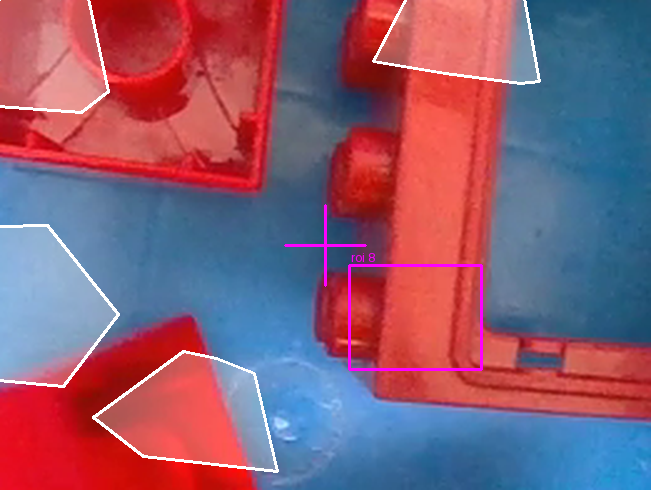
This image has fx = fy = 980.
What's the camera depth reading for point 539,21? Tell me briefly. Roughly 13.1 cm from the viewpoint.
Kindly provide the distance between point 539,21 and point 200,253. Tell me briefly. Somewhere around 5.4 cm.
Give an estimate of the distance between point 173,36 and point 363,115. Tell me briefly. That's roughly 2.6 cm.
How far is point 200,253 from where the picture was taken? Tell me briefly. The camera is 12.9 cm from point 200,253.
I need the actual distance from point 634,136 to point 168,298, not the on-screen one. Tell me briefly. Straight line: 6.6 cm.
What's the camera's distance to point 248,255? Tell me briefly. 13.0 cm, roughly.
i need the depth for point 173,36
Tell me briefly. Point 173,36 sits about 12.0 cm away.
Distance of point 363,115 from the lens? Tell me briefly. About 13.1 cm.
